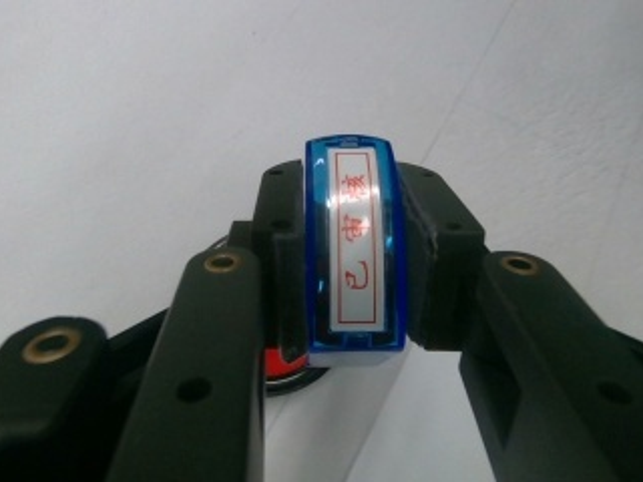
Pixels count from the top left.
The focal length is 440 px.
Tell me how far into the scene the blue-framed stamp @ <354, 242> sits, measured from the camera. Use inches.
3in
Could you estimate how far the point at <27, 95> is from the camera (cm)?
22cm
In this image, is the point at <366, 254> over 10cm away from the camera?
no
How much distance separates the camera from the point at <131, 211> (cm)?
20cm
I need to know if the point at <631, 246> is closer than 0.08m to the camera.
no
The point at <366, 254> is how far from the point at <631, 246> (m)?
0.19m
